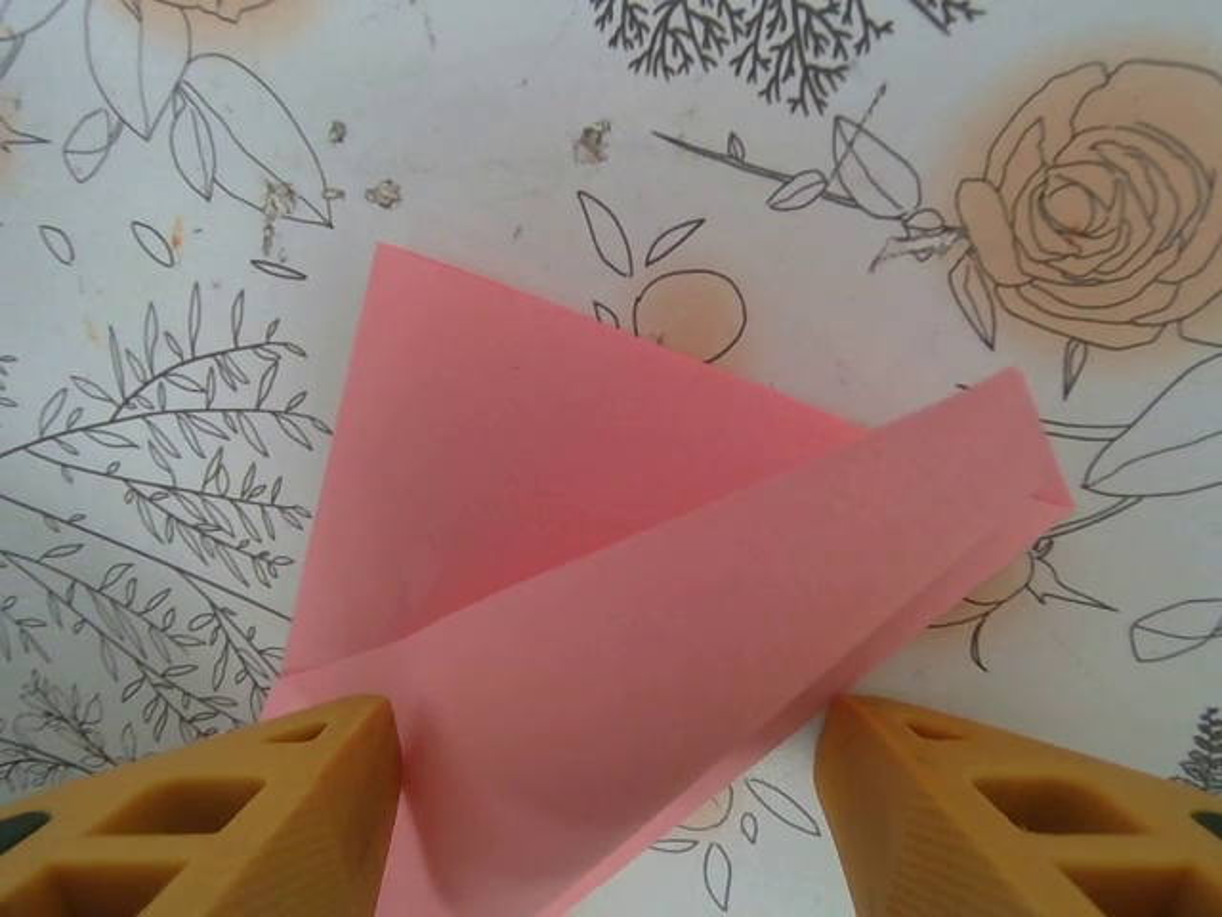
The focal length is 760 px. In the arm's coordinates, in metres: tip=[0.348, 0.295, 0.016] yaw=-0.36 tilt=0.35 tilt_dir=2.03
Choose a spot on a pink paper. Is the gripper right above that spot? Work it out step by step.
Pink paper: pixel (608, 562)
Where the gripper would land: (617, 731)
Offset right in the picture ≈ -0.001 m
Offset up in the picture ≈ 0.022 m
Picture right, in the arm's axes = (cos(yaw), sin(yaw)) = (cos(-0.36), sin(-0.36)) = (0.936, -0.352)
Picture up, in the arm's axes = (-sin(yaw), cos(yaw)) = (0.352, 0.936)
Move = offset right · picture right + offset up · picture up = -0.001 · (0.936, -0.352) + 0.022 · (0.352, 0.936) = (0.007, 0.021) m
New position = tip + move = (0.348, 0.295) + (0.007, 0.021) = (0.355, 0.316) m
Distance to move = √(0.007² + 0.021²) = 0.022 m
Lined up (within 0.02 m)? 0.022 ≥ 0.02, so no
